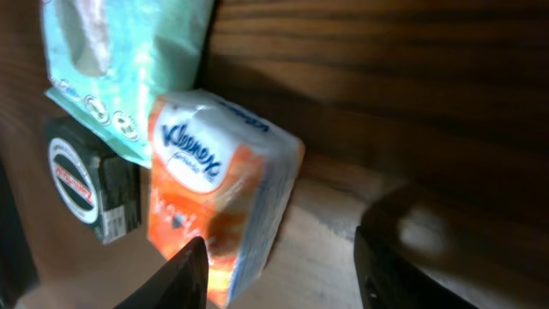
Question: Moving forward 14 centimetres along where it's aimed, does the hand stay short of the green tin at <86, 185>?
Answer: No

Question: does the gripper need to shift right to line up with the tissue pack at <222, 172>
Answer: No

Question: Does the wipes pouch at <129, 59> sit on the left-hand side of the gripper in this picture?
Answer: Yes

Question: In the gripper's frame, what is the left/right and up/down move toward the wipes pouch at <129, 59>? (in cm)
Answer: 5.1 centimetres left, then 6.1 centimetres up

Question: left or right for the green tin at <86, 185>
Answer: Left

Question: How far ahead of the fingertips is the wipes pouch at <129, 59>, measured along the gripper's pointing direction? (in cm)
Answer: 3.1 centimetres

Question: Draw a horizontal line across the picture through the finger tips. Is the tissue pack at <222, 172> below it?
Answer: No

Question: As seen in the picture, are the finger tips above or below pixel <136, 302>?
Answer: Above

